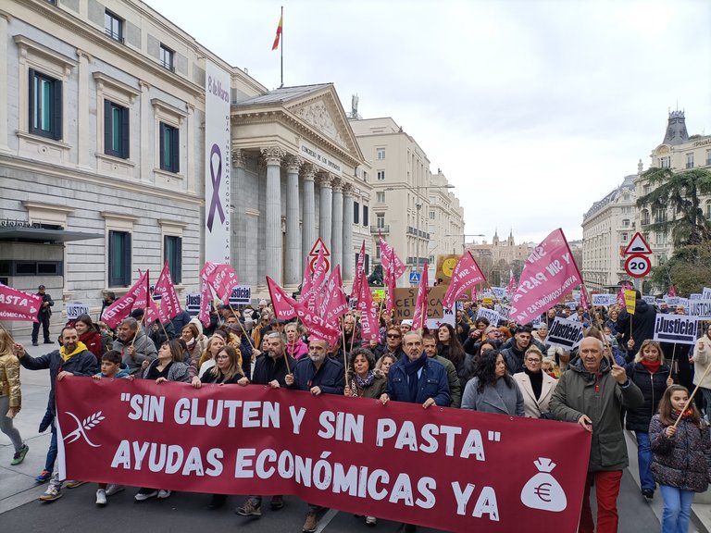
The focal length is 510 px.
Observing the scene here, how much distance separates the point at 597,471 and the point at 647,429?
2.04 metres

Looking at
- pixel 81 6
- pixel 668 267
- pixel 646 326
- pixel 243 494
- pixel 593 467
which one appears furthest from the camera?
pixel 668 267

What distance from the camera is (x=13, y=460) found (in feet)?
21.2

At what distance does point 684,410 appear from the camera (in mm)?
4309

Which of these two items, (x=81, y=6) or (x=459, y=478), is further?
(x=81, y=6)

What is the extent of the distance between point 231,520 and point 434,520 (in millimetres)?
2013

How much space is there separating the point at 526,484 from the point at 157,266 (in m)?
23.2

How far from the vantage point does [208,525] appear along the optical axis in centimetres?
496

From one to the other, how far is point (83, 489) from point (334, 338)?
330 cm

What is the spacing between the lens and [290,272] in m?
34.1

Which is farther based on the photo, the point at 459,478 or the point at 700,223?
the point at 700,223

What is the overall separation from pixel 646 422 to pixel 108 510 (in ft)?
19.7

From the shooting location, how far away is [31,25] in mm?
17766

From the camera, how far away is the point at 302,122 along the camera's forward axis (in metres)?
33.4

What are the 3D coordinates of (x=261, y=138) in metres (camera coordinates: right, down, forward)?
(-5.75, -7.84, 31.09)

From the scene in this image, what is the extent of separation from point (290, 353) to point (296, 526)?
9.51 ft

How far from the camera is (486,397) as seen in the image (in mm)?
4898

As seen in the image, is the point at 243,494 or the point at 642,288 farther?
the point at 642,288

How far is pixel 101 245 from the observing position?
69.9 ft

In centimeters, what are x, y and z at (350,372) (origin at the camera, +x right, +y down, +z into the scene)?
(-6, 125, 600)

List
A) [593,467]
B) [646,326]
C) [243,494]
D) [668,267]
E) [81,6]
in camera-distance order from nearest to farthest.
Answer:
[593,467], [243,494], [646,326], [81,6], [668,267]

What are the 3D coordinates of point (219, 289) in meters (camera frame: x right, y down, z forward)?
(-3.11, 0.52, 11.64)

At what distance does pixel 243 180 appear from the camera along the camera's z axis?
3259 centimetres
